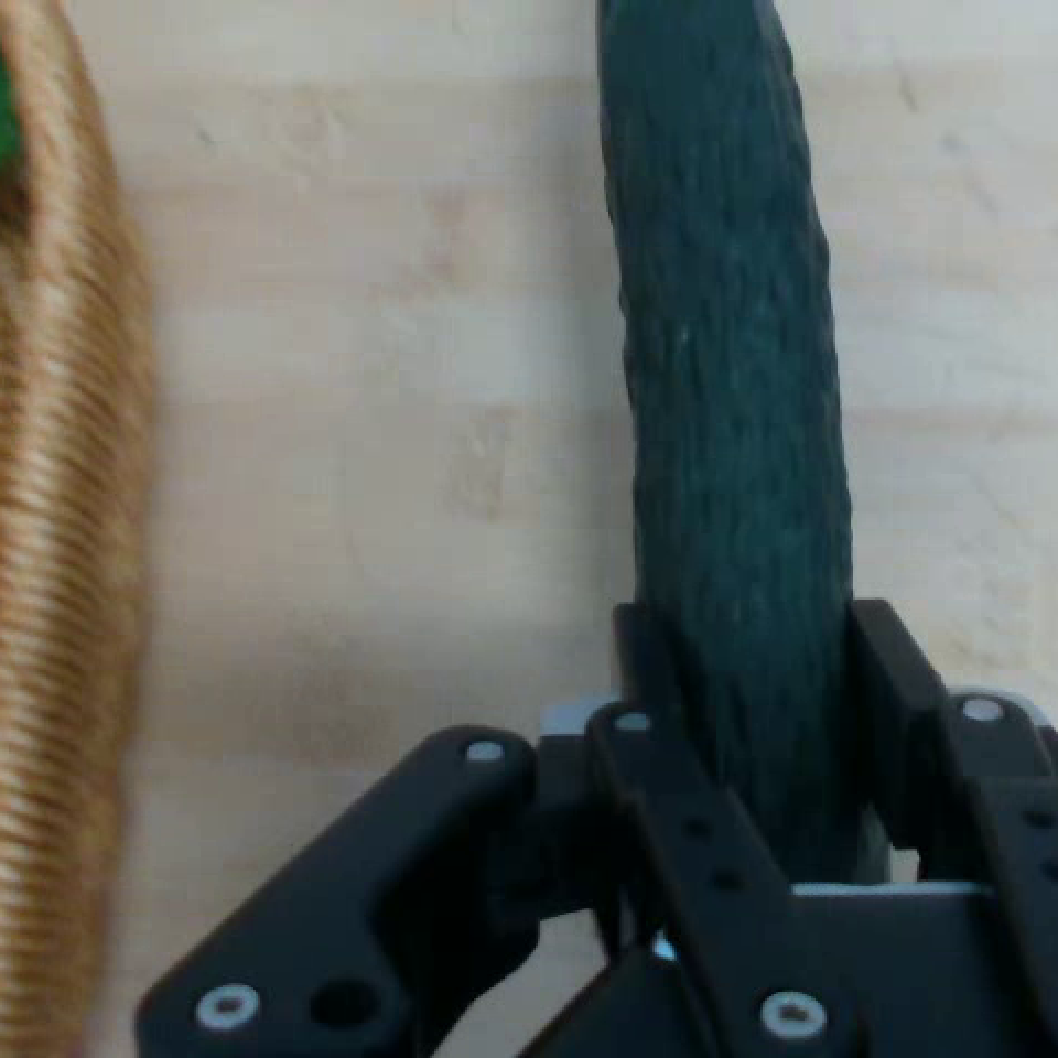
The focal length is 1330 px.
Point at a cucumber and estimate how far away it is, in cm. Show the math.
Location: (728, 397)
Opposite edges: (636, 446), (841, 429)
Apparent size = sqrt((841 - 636)**2 + (446 - 429)**2) = 206 px
Real size ~ 3.0 cm
Distance from the camera = focal length * real size / apparent size = 1330 * 3.0 / 206 = 19.4 cm
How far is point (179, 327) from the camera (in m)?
0.28
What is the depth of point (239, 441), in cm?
27.0
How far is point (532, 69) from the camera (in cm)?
28.2
